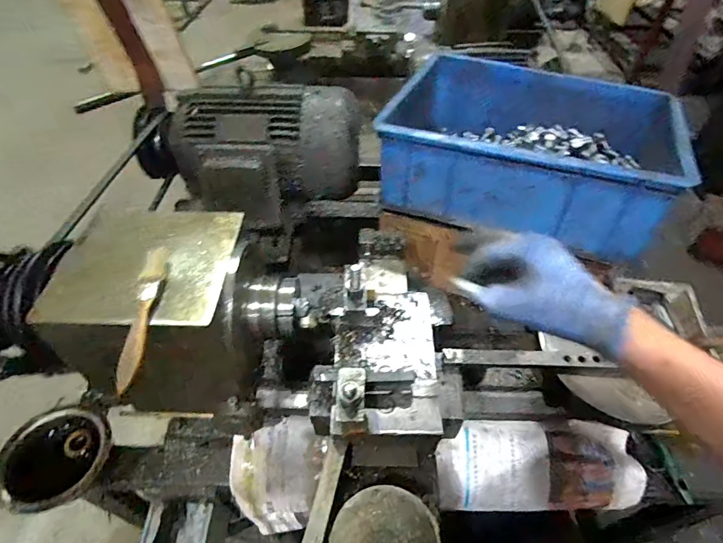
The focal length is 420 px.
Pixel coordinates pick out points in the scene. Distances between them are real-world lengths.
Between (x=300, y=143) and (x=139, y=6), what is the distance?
0.401 meters

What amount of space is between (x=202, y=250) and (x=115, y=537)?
1.110 m

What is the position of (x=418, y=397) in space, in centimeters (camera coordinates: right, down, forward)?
(6.0, 13.2, 44.0)

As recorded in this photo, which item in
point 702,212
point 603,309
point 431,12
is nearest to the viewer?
point 603,309

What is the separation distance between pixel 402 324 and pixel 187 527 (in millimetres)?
424

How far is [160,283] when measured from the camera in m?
0.410

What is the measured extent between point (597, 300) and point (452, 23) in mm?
1214

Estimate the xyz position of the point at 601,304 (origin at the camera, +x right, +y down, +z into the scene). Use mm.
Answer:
(170, 23, 298)

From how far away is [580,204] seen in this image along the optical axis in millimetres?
545

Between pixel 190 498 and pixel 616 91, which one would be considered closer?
pixel 190 498

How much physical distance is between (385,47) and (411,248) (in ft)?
2.268

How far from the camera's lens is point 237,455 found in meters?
0.580

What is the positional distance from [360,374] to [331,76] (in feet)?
3.937

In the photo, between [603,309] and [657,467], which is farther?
[657,467]

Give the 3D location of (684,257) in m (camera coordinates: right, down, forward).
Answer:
(1.655, -0.073, 2.158)

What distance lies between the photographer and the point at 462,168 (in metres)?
0.579

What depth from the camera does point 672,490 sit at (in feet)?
1.859

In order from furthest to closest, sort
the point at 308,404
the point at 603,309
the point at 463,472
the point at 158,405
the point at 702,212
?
the point at 702,212 > the point at 158,405 > the point at 463,472 > the point at 308,404 > the point at 603,309

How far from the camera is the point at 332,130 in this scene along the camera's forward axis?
2.187 ft

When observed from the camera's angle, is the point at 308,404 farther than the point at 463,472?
No

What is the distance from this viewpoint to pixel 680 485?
56.1 cm

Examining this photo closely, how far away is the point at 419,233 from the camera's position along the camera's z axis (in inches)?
27.99

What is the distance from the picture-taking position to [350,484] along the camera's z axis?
43.5cm
